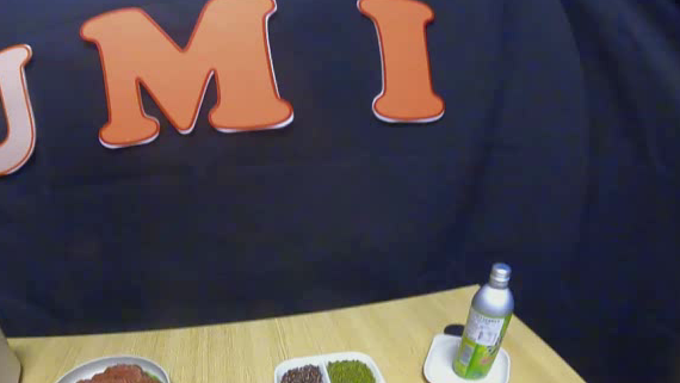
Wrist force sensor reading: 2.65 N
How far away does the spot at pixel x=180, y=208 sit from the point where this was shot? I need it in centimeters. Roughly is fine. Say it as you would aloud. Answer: Seventy centimetres.
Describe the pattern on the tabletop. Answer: Light wood grain
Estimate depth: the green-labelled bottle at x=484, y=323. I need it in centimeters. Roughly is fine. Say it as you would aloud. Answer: Fifty centimetres.
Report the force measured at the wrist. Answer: 2.65 N
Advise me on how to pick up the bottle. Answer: Grip it around the middle of its body and lift it straight up, keeping it upright.
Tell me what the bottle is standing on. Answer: The bottle is standing on a small white dish.
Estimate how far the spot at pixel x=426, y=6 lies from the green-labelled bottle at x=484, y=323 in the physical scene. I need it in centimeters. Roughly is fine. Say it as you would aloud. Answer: Sixty-seven centimetres.
